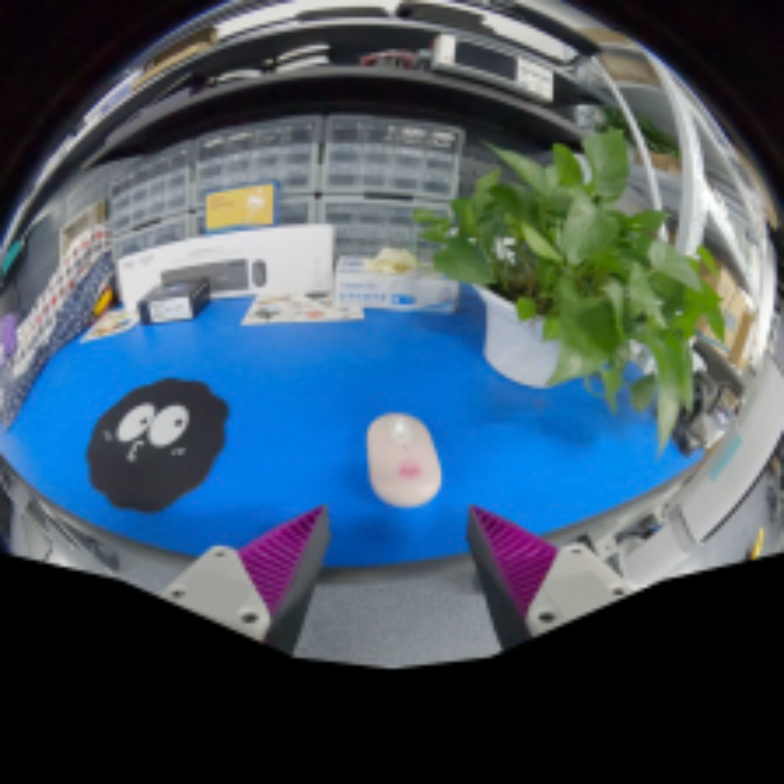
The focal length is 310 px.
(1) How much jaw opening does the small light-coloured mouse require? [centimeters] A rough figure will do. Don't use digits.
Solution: Five centimetres
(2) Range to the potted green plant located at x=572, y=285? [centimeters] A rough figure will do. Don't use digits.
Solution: Twenty centimetres
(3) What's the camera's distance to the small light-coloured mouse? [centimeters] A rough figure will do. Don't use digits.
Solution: Twenty-four centimetres
